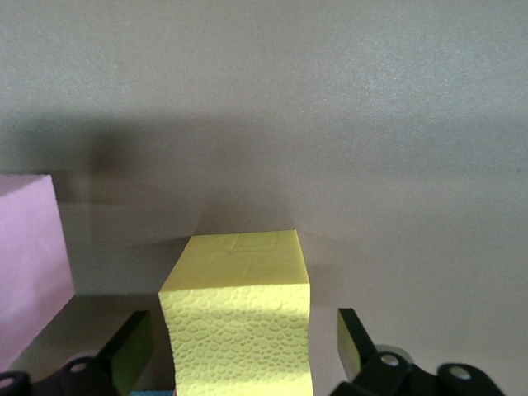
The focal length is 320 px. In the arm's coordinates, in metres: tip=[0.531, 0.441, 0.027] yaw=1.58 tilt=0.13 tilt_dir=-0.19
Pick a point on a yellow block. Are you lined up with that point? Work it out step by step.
Yellow block: at (235, 292)
Going straight down, the gripper lands at: (244, 315)
Gap right in the picture ≈ 0.000 m
Gap up in the picture ≈ 0.034 m
Picture right, in the arm's axes = (cos(yaw), sin(yaw)) = (cos(1.58), sin(1.58)) = (-0.009, 1.000)
Picture up, in the arm's axes = (-sin(yaw), cos(yaw)) = (-1.000, -0.009)
Move = gap right × picture right + gap up × picture up = 0.000 × (-0.009, 1.000) + 0.034 × (-1.000, -0.009) = (-0.034, 0.000) m
Target = tip + move = (0.531, 0.441) + (-0.034, 0.000) = (0.497, 0.441) m
Distance to move = √((-0.034)² + 0.000²) = 0.034 m
Lined up (within 0.02 m)? 0.034 ≥ 0.02, so no
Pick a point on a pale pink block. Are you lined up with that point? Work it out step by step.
Pale pink block: at (35, 274)
Going straight down, the gripper lands at: (244, 315)
Gap right in the picture ≈ -0.099 m
Gap up in the picture ≈ 0.027 m
Picture right, in the arm's axes = (cos(yaw), sin(yaw)) = (cos(1.58), sin(1.58)) = (-0.009, 1.000)
Picture up, in the arm's axes = (-sin(yaw), cos(yaw)) = (-1.000, -0.009)
Move = gap right × picture right + gap up × picture up = -0.099 × (-0.009, 1.000) + 0.027 × (-1.000, -0.009) = (-0.026, -0.099) m
Target = tip + move = (0.531, 0.441) + (-0.026, -0.099) = (0.505, 0.342) m
Distance to move = √((-0.026)² + (-0.099)²) = 0.102 m
Lined up (within 0.02 m)? 0.102 ≥ 0.02, so no
